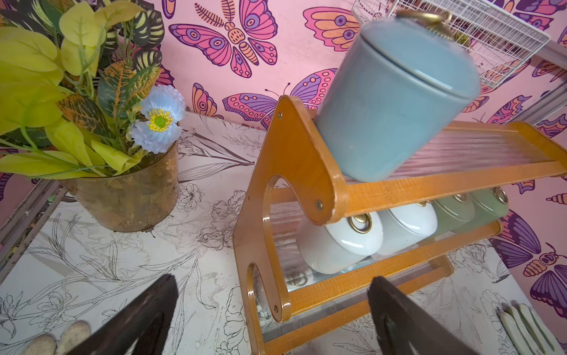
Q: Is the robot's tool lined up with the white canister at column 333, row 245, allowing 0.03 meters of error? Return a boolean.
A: False
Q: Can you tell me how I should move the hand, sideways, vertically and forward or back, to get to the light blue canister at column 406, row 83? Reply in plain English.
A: To land the fingertips on the light blue canister at column 406, row 83, translate the gripper 0.066 meters to the right, 0.081 meters up and 0.045 meters forward.
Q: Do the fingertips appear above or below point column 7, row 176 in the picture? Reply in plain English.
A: In the picture, the fingertips are below point column 7, row 176.
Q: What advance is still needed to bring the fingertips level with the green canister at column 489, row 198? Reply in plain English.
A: Projected onto the approach axis, the distance from the fingertips to the green canister at column 489, row 198 comes to 0.195 meters.
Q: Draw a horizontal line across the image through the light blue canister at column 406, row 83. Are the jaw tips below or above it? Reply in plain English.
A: In the image, the jaw tips are below the light blue canister at column 406, row 83.
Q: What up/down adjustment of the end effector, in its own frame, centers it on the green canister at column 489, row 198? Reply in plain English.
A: The up/down move of the end effector in its own frame that lines it up with the green canister at column 489, row 198 is 0.082 meters down.
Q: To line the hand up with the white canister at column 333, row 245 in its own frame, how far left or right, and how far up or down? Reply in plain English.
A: The alignment correction needed for the white canister at column 333, row 245 in the tool frame is 0.059 meters to the right and 0.061 meters down.
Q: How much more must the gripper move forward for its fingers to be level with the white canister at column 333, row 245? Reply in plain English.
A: The gripper's remaining advance to be level with the white canister at column 333, row 245 is 0.084 meters.
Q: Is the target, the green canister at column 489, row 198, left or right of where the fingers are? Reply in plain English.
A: For alignment with the green canister at column 489, row 198, the direction of travel is right.
